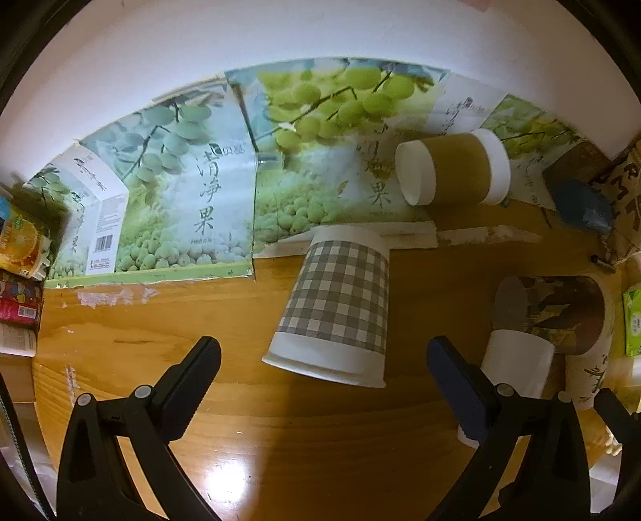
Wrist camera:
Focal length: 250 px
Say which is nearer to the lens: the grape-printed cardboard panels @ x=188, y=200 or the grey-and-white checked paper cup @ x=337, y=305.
The grey-and-white checked paper cup, by the look of it.

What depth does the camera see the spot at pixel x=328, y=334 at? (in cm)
The camera is 10.8 cm from the spot at pixel x=328, y=334.

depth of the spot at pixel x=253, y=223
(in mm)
Approximately 190 mm.

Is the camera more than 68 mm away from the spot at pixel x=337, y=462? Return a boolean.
true

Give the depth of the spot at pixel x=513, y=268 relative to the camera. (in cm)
18.4 cm, roughly.

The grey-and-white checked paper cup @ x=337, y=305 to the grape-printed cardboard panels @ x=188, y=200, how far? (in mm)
About 171 mm apart.

